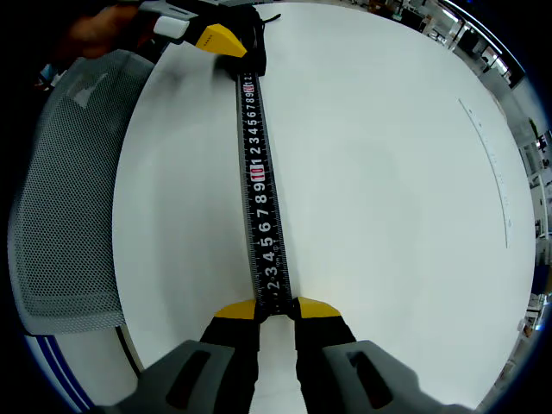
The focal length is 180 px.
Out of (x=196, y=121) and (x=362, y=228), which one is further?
(x=196, y=121)

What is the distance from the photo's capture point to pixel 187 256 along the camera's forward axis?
13.4cm

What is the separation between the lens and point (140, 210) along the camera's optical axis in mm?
142

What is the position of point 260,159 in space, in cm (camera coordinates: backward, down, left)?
(-13.2, -4.0, 1.4)

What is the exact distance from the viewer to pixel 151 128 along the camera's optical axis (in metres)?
0.160

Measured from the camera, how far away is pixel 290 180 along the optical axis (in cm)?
14.2

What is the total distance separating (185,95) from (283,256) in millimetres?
215

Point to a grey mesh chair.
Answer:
(69,190)

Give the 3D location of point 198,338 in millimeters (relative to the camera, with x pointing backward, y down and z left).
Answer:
(-120, 109, 70)

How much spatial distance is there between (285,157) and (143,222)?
14.6 centimetres

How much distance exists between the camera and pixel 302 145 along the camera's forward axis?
14.7cm

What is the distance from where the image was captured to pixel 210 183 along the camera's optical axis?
144mm

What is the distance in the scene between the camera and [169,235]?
5.40 inches

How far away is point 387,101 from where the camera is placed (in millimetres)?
157

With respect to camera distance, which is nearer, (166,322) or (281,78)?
(166,322)

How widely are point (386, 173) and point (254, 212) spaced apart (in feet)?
0.393

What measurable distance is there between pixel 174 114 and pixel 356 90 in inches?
8.27
